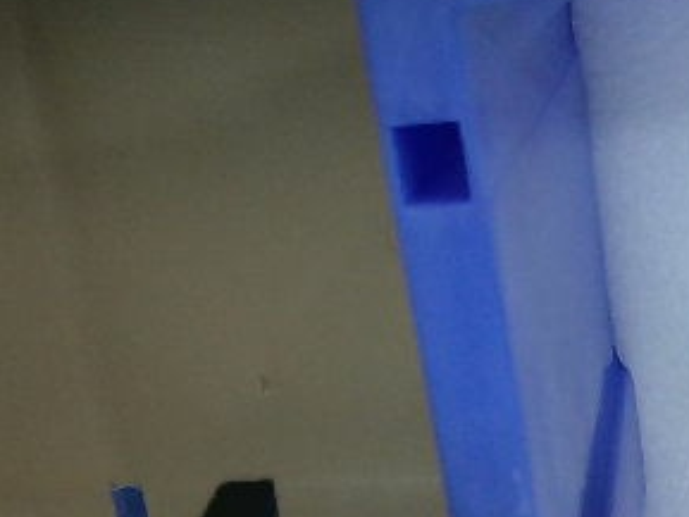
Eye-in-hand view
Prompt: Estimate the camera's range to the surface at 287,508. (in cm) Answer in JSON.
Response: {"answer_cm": 32.6}

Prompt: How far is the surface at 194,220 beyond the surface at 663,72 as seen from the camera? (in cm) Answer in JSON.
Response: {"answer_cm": 5.9}

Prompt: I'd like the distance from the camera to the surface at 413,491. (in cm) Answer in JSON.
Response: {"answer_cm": 31.2}

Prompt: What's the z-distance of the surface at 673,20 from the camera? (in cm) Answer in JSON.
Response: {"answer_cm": 24.3}

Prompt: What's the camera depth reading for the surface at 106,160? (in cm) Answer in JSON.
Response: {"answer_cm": 30.8}

